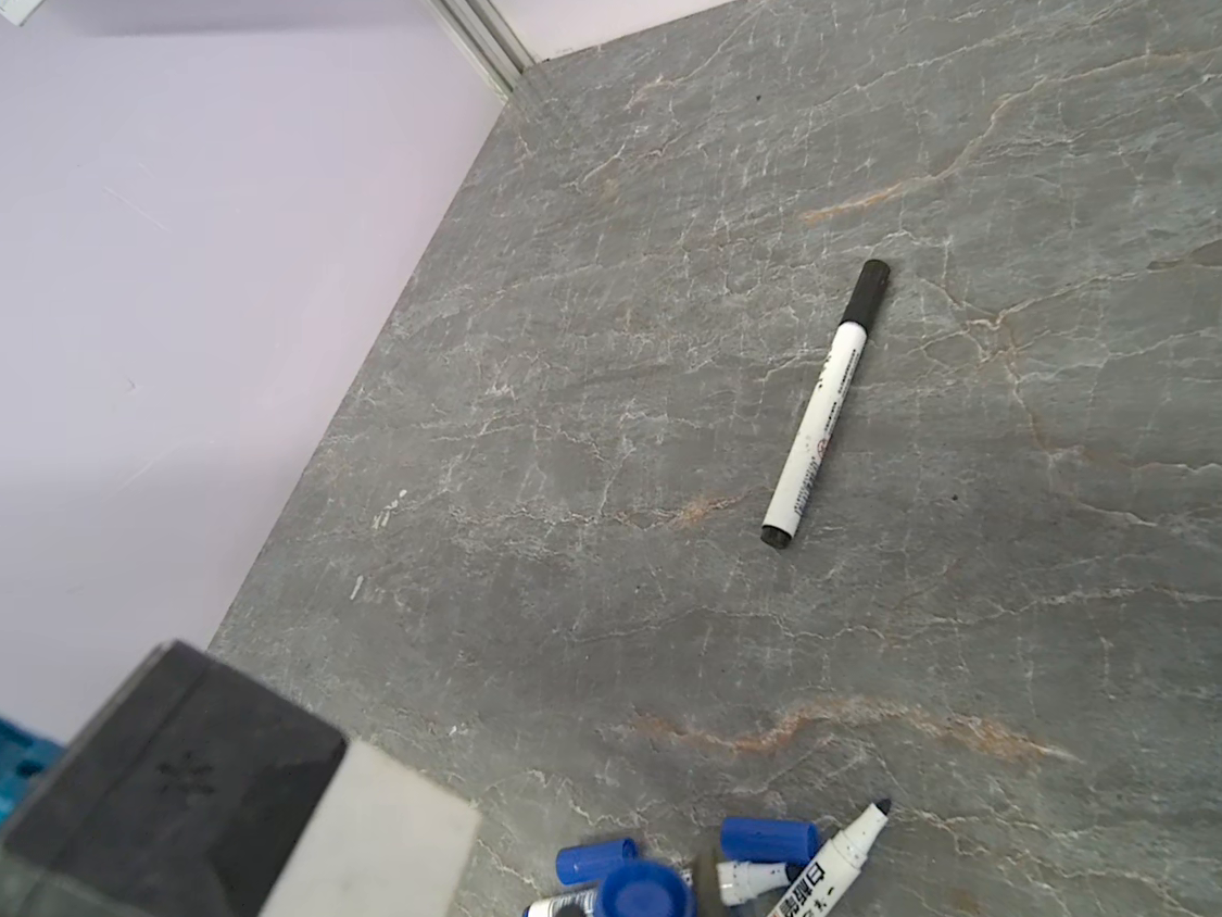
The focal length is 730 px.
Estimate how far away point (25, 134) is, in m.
0.506
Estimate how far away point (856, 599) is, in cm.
29.5
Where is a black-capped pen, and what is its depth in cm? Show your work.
Pixel: (827, 409)
Edge pixels: (773, 545), (881, 260)
Size in the image = sqrt((881 - 773)^2 + (545 - 260)^2) = 305 px
Actual size ≈ 13.9 cm
Distance = focal length * actual size / size in the image = 730 * 13.9 / 305 = 33.3 cm
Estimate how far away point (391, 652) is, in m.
0.457
